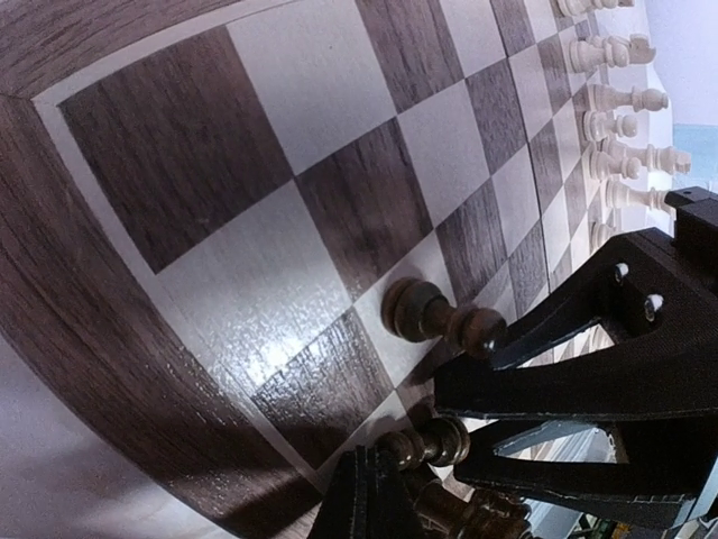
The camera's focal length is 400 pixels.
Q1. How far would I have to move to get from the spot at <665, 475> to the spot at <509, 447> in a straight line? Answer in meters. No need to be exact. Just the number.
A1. 0.05

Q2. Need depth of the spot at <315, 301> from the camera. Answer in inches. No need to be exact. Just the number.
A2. 3

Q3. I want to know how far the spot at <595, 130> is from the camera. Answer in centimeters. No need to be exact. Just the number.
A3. 16

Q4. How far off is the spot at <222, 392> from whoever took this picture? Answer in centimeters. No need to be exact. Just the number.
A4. 7

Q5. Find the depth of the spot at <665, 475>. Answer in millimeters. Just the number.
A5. 74

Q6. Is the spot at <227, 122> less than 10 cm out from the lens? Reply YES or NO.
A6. YES

